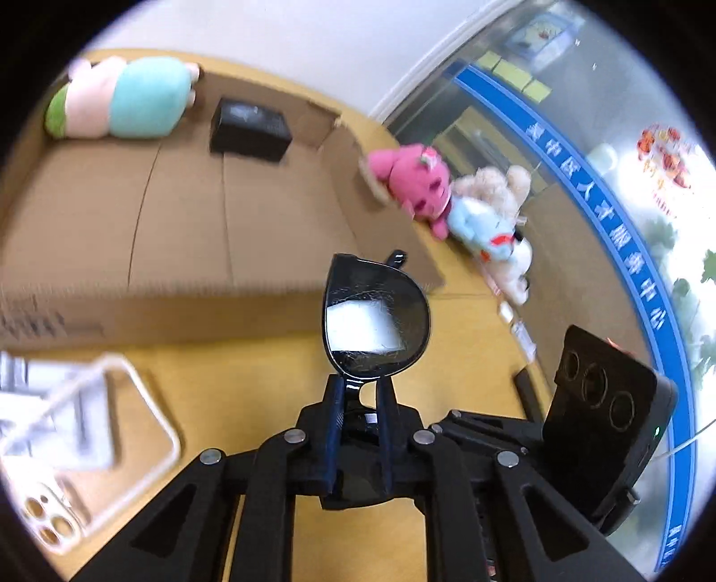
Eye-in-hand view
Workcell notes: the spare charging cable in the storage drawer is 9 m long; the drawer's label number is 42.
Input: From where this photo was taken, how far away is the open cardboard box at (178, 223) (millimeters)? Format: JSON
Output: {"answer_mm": 194}
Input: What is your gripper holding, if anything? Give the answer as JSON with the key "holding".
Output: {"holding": "dark-lensed sunglasses"}
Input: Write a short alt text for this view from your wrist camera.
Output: A black gripper over a yellow table with an open cardboard box and several plush toys nearby.
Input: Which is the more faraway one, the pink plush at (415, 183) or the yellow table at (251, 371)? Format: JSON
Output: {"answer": "pink plush"}
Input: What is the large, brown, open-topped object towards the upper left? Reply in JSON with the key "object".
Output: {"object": "cardboard box"}
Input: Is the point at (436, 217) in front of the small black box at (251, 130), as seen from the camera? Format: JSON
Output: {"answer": false}
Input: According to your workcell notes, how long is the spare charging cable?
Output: The spare charging cable is 9 m long.
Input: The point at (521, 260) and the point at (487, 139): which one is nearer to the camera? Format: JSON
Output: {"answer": "point at (521, 260)"}
